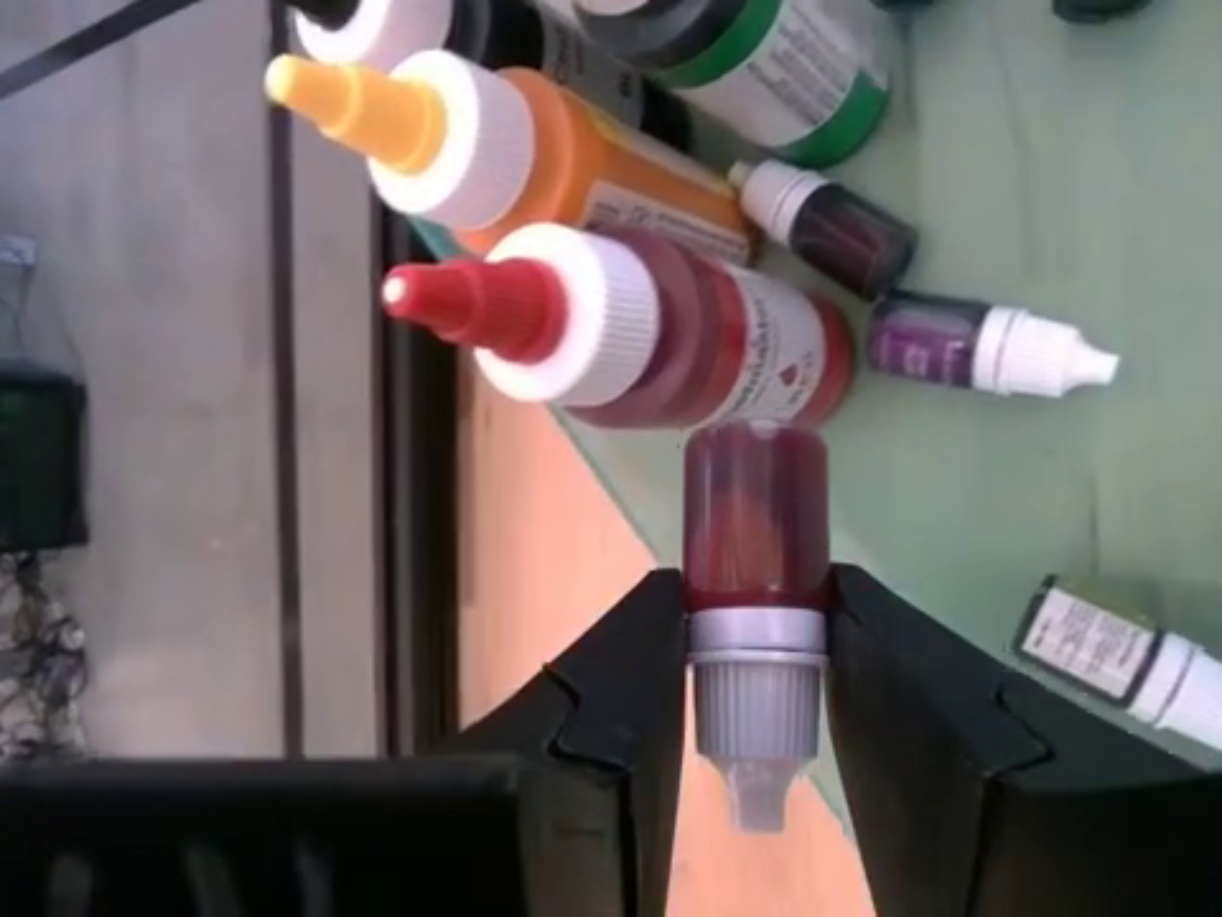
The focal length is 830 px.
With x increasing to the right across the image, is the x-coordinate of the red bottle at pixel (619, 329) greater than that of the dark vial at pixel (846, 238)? No
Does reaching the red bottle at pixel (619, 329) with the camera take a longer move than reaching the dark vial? No
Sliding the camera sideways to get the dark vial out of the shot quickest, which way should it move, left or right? Left
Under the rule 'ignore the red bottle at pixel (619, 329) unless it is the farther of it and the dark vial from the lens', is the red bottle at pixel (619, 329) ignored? Yes
